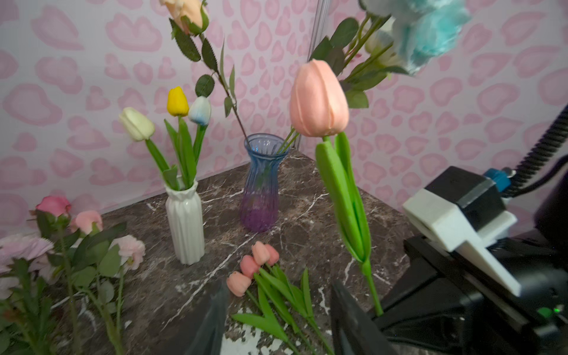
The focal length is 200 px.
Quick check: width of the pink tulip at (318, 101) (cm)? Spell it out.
three centimetres
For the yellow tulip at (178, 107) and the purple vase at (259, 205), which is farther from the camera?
the purple vase
